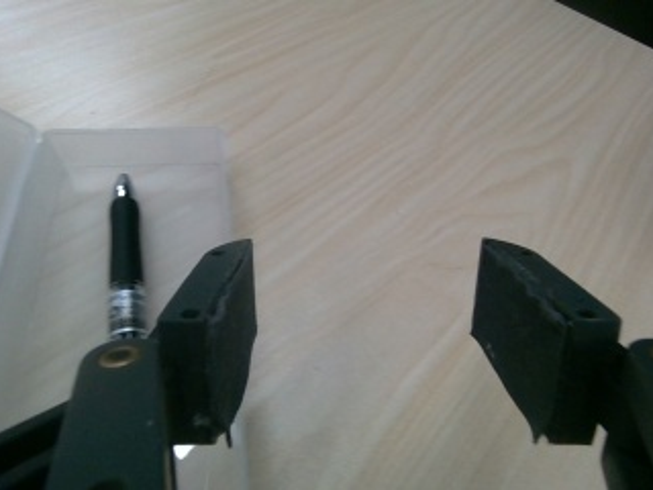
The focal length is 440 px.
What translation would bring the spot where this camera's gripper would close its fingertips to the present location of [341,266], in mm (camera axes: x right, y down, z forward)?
(-2, 1, 69)

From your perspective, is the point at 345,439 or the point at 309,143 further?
the point at 309,143

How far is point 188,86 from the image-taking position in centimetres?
23.5

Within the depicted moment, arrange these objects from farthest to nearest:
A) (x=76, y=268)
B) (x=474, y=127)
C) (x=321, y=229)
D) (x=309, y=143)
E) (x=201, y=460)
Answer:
(x=474, y=127) > (x=309, y=143) > (x=321, y=229) > (x=76, y=268) > (x=201, y=460)

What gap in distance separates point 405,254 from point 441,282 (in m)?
0.019

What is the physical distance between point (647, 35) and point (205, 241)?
0.403 m

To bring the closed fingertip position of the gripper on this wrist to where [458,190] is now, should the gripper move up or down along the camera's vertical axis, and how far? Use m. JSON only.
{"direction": "up", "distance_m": 0.034}

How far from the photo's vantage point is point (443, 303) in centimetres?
17.9

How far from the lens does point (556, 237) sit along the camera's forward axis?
0.209m

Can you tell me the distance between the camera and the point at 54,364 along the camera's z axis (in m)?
0.144

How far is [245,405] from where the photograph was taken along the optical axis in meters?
0.145

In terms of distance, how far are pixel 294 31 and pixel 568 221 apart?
0.198 m

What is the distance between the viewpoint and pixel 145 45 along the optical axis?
0.824 ft

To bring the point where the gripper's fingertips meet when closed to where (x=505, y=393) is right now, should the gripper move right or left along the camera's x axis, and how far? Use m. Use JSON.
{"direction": "right", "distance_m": 0.056}

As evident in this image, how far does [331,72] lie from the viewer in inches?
10.30

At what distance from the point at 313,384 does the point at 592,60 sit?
1.029 ft

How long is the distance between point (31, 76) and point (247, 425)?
206mm

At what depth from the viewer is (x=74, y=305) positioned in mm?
156

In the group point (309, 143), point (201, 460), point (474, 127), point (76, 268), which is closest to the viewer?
point (201, 460)

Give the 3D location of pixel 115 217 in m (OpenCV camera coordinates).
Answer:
(-0.084, -0.011, 0.174)

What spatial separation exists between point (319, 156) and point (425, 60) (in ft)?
0.395

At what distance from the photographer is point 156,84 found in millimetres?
232

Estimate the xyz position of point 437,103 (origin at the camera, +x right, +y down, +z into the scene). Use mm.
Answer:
(65, -83, 259)

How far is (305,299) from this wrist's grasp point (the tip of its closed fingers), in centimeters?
6.2

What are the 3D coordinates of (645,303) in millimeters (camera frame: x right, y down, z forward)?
(140, 26, 194)

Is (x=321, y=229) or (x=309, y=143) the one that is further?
(x=309, y=143)

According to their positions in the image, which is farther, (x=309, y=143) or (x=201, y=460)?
(x=309, y=143)
